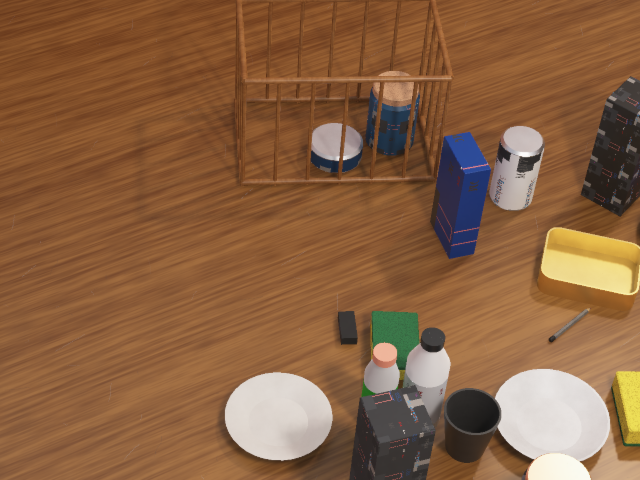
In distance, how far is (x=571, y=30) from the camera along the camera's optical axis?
8.012 ft

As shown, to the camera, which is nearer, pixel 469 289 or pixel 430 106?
pixel 469 289

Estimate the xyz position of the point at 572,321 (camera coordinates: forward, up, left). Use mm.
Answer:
(1972, -115, -357)

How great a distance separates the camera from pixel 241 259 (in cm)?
202.7

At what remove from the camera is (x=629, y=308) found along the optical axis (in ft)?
6.563

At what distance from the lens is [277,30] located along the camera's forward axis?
2.396 metres

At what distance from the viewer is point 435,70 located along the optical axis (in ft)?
6.953

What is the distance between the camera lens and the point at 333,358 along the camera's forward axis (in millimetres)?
1911

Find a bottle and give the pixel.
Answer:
(429, 371)

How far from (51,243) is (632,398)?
0.849 m

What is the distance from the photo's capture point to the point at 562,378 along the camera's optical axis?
1884 millimetres

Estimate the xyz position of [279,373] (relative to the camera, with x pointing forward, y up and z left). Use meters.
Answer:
(1.865, -0.179, 0.054)

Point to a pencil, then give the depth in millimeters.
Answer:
(568, 325), 1966 millimeters

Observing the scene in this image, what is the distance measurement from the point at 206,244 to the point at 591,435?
61.7 centimetres

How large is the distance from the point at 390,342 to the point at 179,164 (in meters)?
0.479

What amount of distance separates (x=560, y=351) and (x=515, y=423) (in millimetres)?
150

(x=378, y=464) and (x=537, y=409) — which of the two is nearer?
(x=378, y=464)

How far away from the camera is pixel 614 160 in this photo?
6.800 feet

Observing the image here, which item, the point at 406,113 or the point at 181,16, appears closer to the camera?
the point at 406,113
